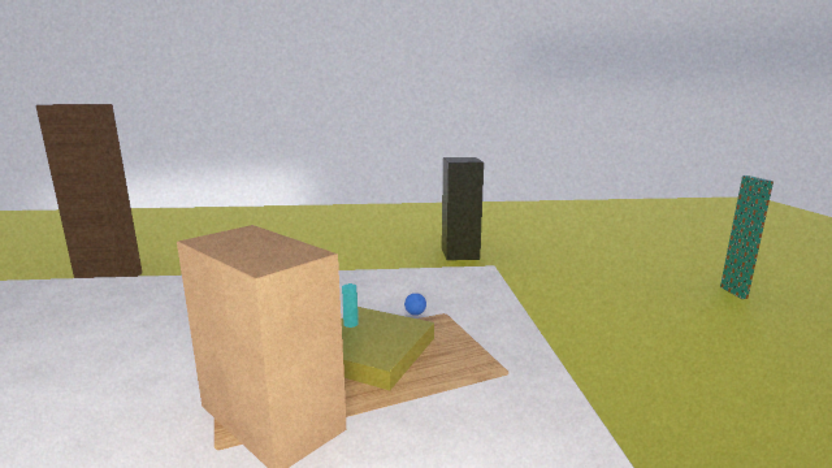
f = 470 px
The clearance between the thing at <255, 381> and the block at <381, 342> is 1.8 inches.
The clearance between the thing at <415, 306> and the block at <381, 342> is 1.9 inches.
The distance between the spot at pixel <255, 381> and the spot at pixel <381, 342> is 9.8 inches.
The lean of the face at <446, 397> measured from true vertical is 89 degrees.
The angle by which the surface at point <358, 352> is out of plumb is 90 degrees.
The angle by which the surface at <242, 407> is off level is 90 degrees.
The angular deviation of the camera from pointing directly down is 73 degrees.
